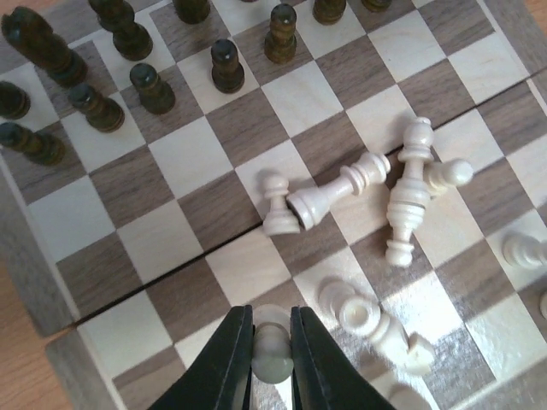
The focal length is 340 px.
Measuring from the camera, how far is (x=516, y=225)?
163mm

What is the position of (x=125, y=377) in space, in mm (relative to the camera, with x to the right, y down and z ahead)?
(-64, 76, 147)

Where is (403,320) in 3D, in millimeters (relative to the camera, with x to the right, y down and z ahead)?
(63, 54, 156)

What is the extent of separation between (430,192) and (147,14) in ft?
0.532

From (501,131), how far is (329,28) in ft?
0.331

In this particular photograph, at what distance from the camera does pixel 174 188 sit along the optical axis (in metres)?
0.156

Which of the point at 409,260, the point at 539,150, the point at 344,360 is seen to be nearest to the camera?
the point at 344,360

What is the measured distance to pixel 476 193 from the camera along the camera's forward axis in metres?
0.163

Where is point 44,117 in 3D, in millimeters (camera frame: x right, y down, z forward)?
(-107, -42, 157)

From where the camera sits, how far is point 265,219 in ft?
0.483

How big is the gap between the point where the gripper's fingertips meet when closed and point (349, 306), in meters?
0.043

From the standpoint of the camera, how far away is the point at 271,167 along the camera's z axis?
15.9 centimetres

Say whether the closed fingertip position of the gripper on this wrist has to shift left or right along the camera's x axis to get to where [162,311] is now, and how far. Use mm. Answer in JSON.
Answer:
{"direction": "left", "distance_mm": 49}

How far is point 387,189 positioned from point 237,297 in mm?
88

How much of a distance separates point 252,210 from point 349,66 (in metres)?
0.087

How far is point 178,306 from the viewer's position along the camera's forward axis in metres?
0.151

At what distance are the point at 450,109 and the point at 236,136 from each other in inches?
4.25

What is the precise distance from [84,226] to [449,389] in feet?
0.608

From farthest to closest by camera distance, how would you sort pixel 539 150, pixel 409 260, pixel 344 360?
pixel 539 150, pixel 409 260, pixel 344 360

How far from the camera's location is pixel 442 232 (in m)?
0.160

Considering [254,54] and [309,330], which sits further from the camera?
[254,54]

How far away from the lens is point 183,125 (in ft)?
0.522

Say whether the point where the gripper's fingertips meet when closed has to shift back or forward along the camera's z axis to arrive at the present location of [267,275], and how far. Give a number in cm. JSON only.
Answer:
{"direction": "forward", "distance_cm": 5.9}

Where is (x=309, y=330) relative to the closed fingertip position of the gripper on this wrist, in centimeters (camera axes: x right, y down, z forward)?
(0.8, -0.7, -2.1)

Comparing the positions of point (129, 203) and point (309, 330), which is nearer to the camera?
point (309, 330)

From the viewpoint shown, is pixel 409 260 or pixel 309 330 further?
pixel 409 260

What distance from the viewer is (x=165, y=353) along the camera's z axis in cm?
14.9
